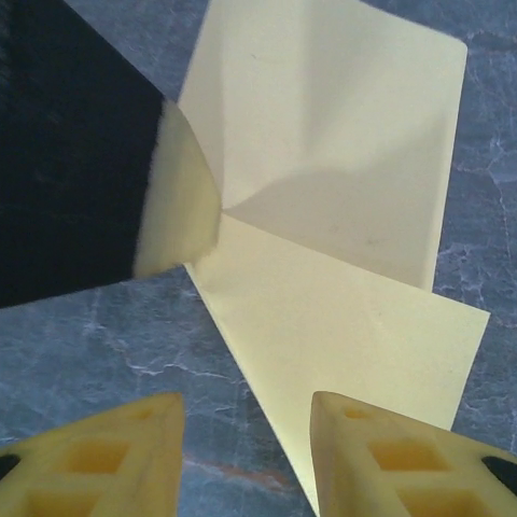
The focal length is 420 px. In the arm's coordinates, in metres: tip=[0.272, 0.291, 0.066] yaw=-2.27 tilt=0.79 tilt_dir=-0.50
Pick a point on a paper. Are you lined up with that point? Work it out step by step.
Paper: at (320, 105)
Where the gripper would land, going straight down: (276, 406)
Gap right in the image ≈ 0.021 m
Gap up in the image ≈ 0.113 m
Image right, in the arm's axes = (cos(yaw), sin(yaw)) = (cos(-2.27), sin(-2.27)) = (-0.644, -0.765)
Image up, in the arm's axes = (-sin(yaw), cos(yaw)) = (0.765, -0.644)
Move = gap right × image right + gap up × image up = 0.021 × (-0.644, -0.765) + 0.113 × (0.765, -0.644) = (0.073, -0.089) m
Target = tip + move = (0.272, 0.291) + (0.073, -0.089) = (0.345, 0.202) m
Distance to move = √(0.073² + (-0.089)²) = 0.115 m
Lined up (within 0.02 m)? 0.115 ≥ 0.02, so no
